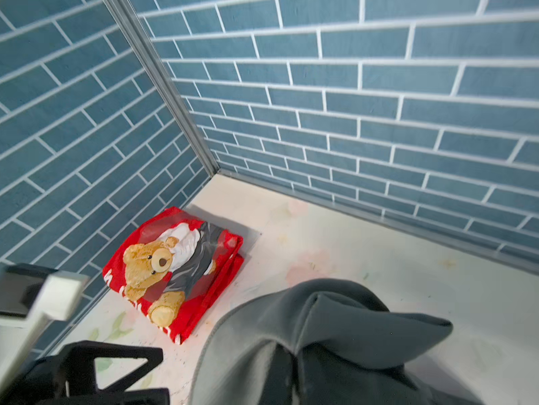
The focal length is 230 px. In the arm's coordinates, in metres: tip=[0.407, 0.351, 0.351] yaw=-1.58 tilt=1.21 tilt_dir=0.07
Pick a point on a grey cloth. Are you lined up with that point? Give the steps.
Grey cloth: pixel (314, 343)
Spot straight below the gripper: (334, 404)
Offset right in the picture ≈ 0.012 m (measured in the arm's xy plane; from this camera angle, the point appears left of the landing spot)
Offset up in the picture ≈ -0.005 m (measured in the arm's xy plane; from this camera angle, the point appears above the landing spot)
Picture right, in the arm's axes = (cos(yaw), sin(yaw)) = (cos(-1.58), sin(-1.58)) = (-0.009, -1.000)
Picture up, in the arm's axes = (-sin(yaw), cos(yaw)) = (1.000, -0.009)
Move = offset right · picture right + offset up · picture up = 0.012 · (-0.009, -1.000) + (-0.005) · (1.000, -0.009) = (-0.005, -0.012) m
Goal = tip + move = (0.407, 0.351) + (-0.005, -0.012) = (0.402, 0.339) m
Distance to move = √((-0.005)² + (-0.012)²) = 0.013 m
Lined up (within 0.02 m)? 0.013 < 0.02, so yes
